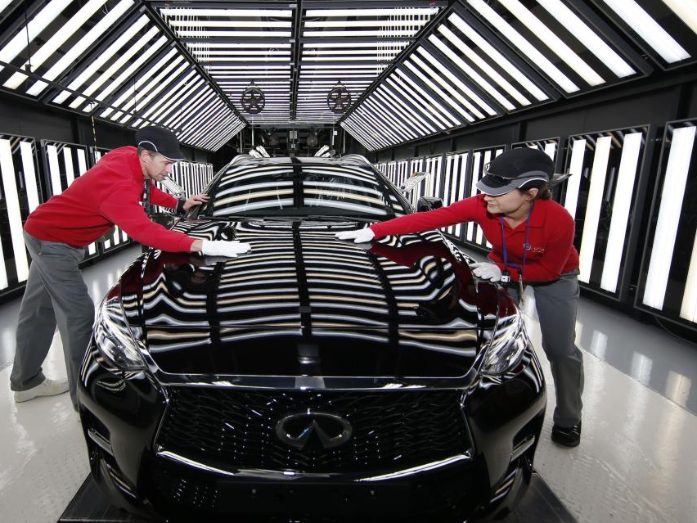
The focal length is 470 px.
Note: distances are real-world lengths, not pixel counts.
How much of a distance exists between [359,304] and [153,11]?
18.7ft

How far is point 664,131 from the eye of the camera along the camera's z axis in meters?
4.28

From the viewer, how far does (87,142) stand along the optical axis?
7552 mm

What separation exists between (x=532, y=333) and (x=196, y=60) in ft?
23.3

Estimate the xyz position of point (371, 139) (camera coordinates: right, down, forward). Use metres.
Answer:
(0.80, -4.52, 17.70)

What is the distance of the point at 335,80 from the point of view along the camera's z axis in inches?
405

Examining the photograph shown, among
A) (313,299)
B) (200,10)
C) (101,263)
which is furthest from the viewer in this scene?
(101,263)

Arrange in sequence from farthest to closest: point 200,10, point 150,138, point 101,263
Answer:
point 101,263 > point 200,10 > point 150,138

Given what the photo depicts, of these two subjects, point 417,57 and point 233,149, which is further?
point 233,149

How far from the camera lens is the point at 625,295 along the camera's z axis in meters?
4.64

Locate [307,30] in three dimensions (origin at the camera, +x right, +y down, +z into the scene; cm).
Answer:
(-61, -326, 671)

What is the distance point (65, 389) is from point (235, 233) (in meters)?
1.43

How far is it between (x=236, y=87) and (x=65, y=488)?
33.8 ft

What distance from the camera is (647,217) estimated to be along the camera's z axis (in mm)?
4532

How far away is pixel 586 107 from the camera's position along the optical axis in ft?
18.9

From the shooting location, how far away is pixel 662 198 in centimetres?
429

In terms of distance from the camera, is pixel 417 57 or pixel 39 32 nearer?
pixel 39 32

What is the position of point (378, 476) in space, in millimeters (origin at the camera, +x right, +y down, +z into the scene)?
(68, 518, 1109)

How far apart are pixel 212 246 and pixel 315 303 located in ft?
1.94

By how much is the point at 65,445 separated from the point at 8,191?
3.83 metres

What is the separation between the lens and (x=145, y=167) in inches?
85.6

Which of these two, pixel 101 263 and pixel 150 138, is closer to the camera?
pixel 150 138

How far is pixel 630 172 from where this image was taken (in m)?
4.68
